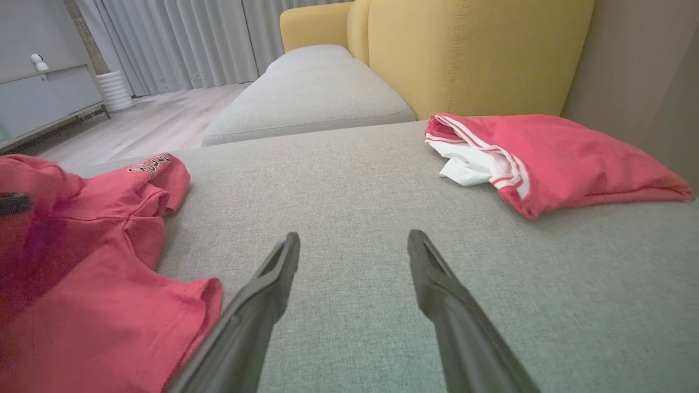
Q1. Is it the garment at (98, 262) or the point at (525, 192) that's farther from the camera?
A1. The point at (525, 192).

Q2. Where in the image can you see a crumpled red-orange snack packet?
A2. No crumpled red-orange snack packet in view.

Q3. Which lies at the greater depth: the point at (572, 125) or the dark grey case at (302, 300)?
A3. Not visible.

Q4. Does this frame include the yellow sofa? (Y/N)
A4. Y.

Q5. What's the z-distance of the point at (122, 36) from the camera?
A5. 122.4 in.

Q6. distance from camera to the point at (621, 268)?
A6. 7.5 in.

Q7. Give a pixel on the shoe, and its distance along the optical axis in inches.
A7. Not found.

